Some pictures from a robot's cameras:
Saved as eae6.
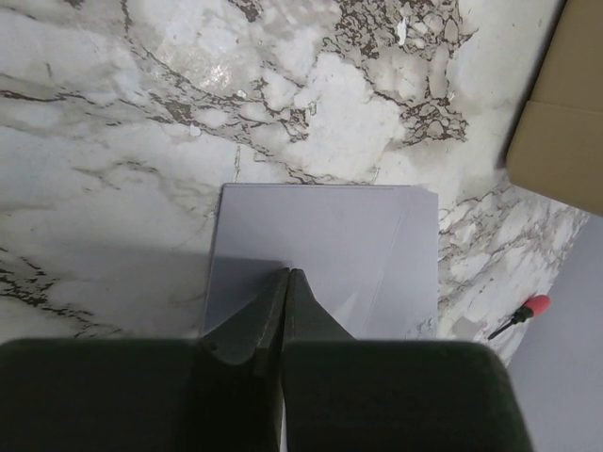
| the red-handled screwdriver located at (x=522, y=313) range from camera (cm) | 52.4 |
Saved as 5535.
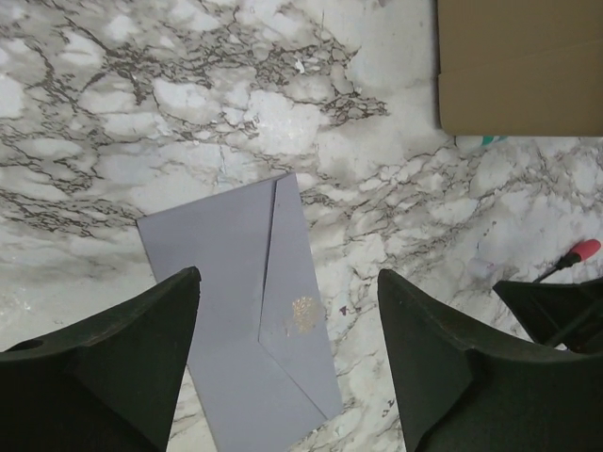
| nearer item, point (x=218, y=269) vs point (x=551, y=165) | point (x=218, y=269) |
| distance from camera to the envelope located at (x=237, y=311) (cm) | 26.2 |
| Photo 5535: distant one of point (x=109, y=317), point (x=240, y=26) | point (x=240, y=26) |
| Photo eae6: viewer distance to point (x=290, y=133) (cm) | 12.6 |
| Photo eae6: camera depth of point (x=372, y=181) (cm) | 16.8 |
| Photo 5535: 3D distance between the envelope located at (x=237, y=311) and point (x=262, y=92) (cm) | 15.1 |
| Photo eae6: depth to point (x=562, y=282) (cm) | 65.8 |
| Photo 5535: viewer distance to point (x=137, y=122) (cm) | 20.7 |
